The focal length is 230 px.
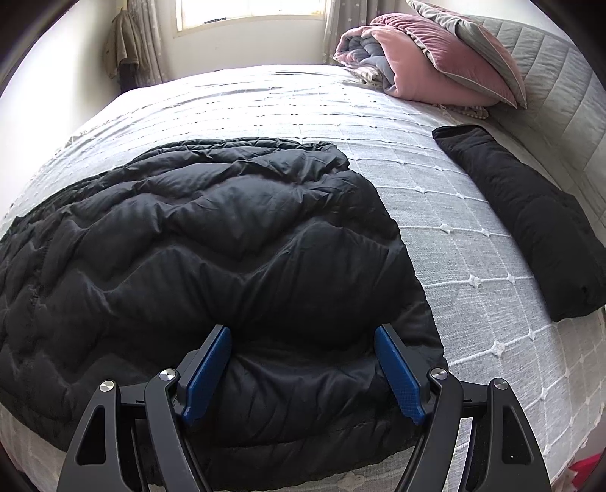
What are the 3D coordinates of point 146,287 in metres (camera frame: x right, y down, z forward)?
(-0.088, 0.013, 0.110)

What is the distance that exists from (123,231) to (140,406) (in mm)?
115

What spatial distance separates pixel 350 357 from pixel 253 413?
0.197ft

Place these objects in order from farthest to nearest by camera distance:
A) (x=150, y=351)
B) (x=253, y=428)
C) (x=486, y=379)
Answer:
(x=486, y=379) > (x=150, y=351) > (x=253, y=428)

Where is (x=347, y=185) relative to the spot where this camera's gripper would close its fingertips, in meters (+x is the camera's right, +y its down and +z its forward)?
(0.027, -0.088, 0.017)

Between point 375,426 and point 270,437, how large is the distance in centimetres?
5.2

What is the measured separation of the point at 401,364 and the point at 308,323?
5.4 cm

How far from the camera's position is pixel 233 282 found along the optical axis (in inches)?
4.63

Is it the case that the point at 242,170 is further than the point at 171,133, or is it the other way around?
the point at 171,133

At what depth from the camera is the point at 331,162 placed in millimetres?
173

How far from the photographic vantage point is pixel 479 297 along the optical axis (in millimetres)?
183

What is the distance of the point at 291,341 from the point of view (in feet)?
0.403

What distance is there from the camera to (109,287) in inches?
4.37

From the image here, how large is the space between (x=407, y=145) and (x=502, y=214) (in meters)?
0.206

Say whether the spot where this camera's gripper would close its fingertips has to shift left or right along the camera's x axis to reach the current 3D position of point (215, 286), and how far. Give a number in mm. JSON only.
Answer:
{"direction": "left", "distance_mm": 48}

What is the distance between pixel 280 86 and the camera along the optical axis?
57.3cm

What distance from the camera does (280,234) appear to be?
5.22 inches

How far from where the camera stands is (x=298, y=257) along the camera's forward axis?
121 mm

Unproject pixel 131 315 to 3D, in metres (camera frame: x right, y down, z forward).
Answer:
(-0.098, 0.029, 0.105)

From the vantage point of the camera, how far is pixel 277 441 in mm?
90

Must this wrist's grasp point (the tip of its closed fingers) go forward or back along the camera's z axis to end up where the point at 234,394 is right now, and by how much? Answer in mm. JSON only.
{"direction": "back", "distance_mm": 33}

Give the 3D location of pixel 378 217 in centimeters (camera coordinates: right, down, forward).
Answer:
(4.9, -3.1, 14.5)

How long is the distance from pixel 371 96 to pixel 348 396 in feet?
2.488

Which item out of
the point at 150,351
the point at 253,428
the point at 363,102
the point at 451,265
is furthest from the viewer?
the point at 363,102

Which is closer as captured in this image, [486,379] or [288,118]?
[486,379]

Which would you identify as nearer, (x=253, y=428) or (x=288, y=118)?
(x=253, y=428)

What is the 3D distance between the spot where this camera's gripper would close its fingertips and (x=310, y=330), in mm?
8
